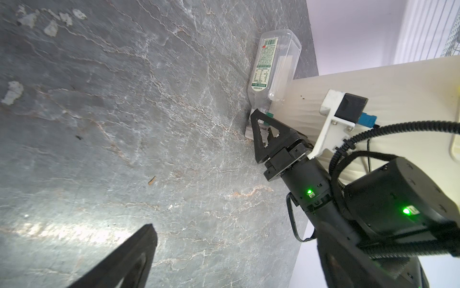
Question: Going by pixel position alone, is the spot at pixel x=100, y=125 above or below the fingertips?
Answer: above

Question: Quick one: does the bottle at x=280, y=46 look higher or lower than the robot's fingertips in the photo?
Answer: higher

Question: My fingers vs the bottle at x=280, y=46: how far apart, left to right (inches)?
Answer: right 3.2 in

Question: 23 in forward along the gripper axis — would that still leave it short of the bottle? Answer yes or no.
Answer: no

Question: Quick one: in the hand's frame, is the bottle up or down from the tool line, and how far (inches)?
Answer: up 3.9 in

